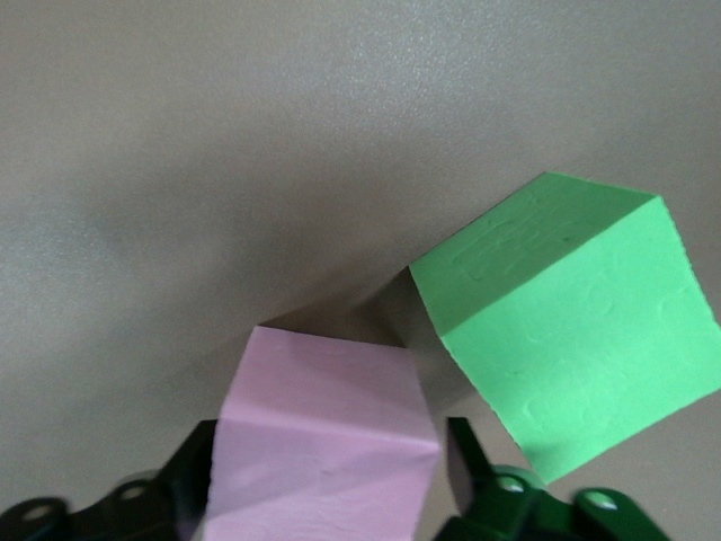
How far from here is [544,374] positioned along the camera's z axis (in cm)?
11.2

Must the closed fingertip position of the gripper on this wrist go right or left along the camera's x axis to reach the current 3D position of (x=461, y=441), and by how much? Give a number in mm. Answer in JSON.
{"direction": "right", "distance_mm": 41}

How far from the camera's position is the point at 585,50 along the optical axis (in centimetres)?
14.1

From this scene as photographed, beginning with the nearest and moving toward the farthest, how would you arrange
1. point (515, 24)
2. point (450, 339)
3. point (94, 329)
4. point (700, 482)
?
point (450, 339) → point (515, 24) → point (94, 329) → point (700, 482)

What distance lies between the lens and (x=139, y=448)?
7.21 inches

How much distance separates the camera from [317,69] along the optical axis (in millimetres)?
140

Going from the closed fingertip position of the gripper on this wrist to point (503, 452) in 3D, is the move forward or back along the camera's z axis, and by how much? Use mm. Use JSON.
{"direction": "forward", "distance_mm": 28}

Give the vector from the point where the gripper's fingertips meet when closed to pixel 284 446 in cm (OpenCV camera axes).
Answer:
(-1.0, -1.3, -4.6)

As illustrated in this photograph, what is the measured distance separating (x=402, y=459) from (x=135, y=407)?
0.12 meters

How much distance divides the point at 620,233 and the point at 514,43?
0.251 ft

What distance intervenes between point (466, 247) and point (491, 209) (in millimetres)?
23

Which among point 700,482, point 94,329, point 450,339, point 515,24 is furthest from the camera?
point 700,482

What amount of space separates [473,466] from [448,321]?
0.04 m

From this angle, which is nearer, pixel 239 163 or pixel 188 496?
pixel 188 496

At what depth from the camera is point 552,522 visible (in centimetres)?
10.1

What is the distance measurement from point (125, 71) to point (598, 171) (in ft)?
0.54

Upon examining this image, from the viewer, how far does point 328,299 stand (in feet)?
0.54

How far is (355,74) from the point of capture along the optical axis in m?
0.14

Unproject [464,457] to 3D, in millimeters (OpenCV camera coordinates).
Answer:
(29, 53, 125)

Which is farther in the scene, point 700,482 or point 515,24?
point 700,482

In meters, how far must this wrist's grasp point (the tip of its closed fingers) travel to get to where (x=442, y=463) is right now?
0.06

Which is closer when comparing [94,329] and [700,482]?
[94,329]

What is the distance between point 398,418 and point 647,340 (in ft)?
0.23

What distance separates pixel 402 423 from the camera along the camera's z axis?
0.13 meters

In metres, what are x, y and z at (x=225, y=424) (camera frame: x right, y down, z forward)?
(-0.036, 0.040, 0.115)

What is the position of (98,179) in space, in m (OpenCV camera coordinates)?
(-0.091, -0.032, 0.148)

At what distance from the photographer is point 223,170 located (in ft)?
0.49
